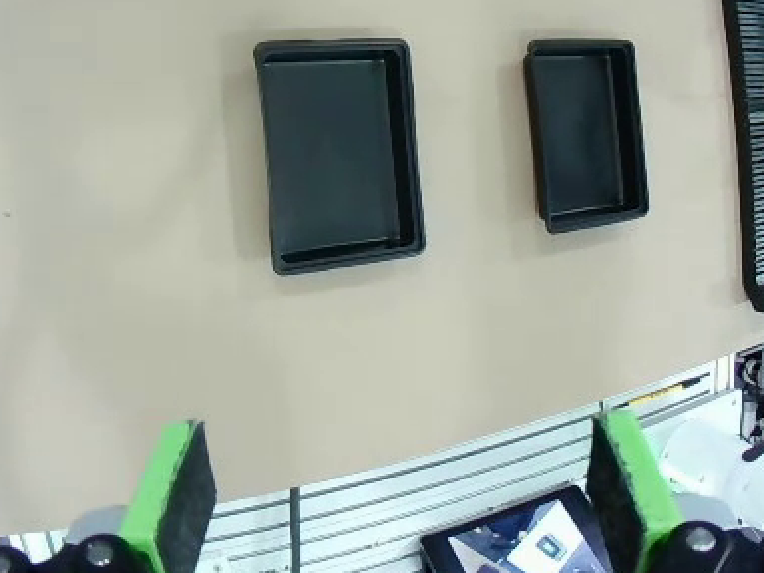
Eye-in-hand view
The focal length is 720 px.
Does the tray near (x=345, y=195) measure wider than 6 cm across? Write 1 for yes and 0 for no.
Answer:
1
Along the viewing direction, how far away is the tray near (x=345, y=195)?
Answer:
Roughly 62.7 cm
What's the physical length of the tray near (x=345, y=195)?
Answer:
Roughly 18.7 cm
